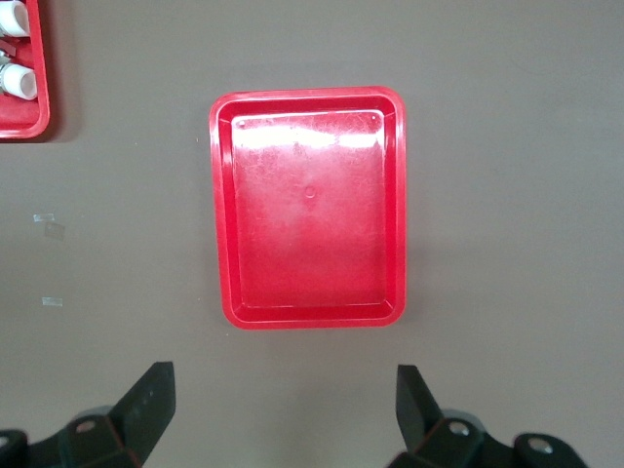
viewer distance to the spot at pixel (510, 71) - 520 millimeters
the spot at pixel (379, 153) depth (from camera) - 539 millimeters
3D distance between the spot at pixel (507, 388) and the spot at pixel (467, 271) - 202 millimeters
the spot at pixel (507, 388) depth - 586 millimeters
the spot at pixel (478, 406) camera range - 591 millimeters
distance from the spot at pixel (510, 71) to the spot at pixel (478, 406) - 503 millimeters
